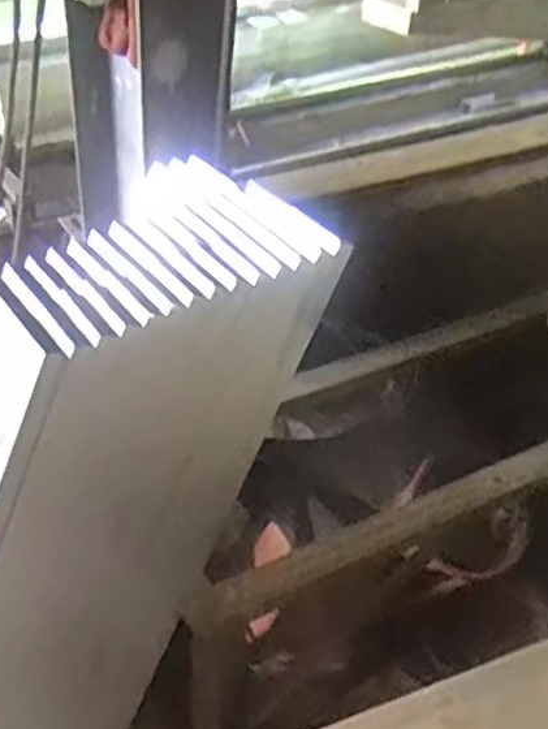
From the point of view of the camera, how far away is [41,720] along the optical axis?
891 millimetres

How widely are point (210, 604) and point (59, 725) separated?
0.21 meters

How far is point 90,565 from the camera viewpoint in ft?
2.62

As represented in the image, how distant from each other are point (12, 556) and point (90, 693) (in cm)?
25.4

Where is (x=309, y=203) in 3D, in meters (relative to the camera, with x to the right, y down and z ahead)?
(0.059, -0.282, 1.477)

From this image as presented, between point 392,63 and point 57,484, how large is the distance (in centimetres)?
227.0

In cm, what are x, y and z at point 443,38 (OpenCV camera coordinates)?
(50.8, -99.0, 258.1)

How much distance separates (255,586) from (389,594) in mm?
557

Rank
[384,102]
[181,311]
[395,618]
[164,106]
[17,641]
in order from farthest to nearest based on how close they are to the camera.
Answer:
[384,102] → [395,618] → [164,106] → [17,641] → [181,311]

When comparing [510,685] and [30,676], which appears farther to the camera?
[30,676]

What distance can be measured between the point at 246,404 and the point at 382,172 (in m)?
0.85

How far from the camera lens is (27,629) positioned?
802mm

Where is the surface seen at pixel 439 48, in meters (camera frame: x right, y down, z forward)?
(0.498, -0.963, 2.592)

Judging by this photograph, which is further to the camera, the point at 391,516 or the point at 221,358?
the point at 391,516

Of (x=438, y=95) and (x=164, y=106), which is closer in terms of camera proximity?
(x=164, y=106)

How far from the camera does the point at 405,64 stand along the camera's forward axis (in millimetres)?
2612

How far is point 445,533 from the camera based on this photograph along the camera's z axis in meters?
1.43

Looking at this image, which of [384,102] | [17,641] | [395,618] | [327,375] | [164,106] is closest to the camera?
[17,641]

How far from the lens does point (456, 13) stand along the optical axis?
253.0cm

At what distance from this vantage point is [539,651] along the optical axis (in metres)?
0.78

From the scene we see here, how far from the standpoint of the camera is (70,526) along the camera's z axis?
0.76 metres

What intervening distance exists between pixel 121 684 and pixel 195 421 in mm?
344

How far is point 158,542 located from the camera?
0.84m
